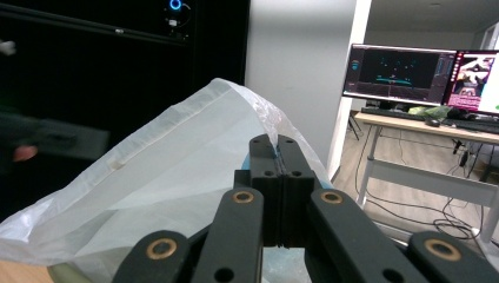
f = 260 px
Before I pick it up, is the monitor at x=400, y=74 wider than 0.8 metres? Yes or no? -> no
